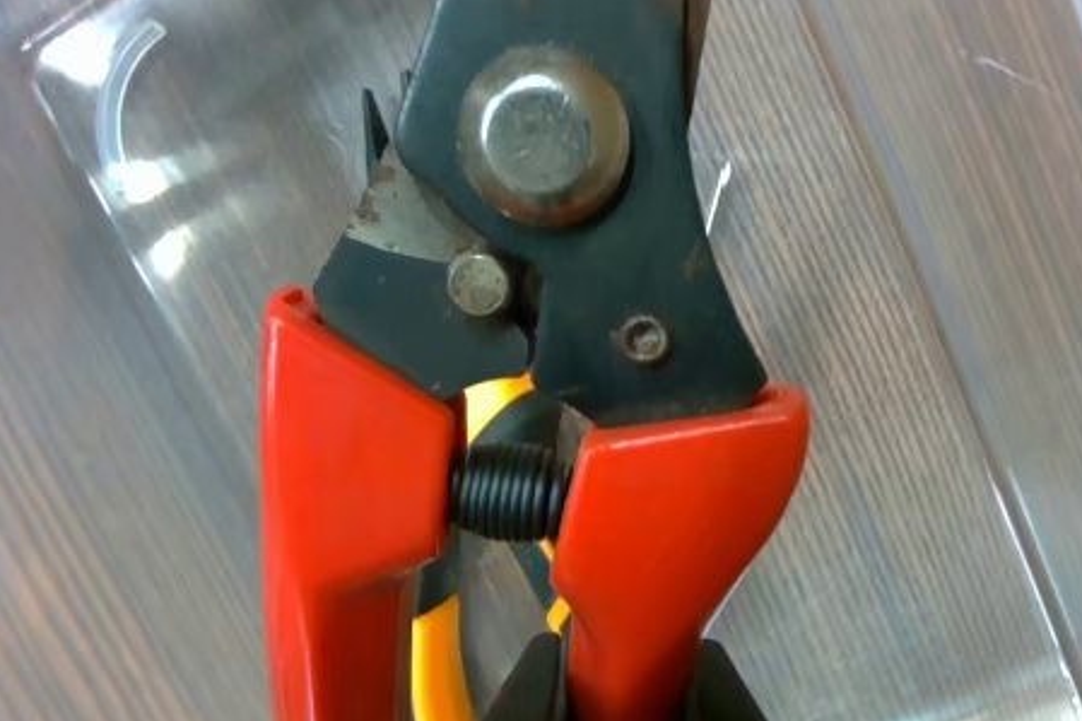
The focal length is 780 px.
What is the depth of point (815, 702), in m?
0.187
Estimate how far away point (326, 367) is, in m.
0.068
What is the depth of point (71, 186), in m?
0.179
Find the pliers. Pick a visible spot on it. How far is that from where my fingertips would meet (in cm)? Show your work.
Where the fingertips would meet: pixel (627, 675), depth ≈ 9.5 cm
Pliers: pixel (521, 261), depth ≈ 6.6 cm
Ahead = object depth - fingertip depth = 6.6 - 9.5 = -2.9 cm
Right of the fingertips ≈ -0.9 cm
Down from the fingertips ≈ -4.6 cm
Distance = sqrt(ahead^2 + right^2 + down^2) = sqrt((-2.9)^2 + (-0.9)^2 + (-4.6)^2) = 5.5 cm
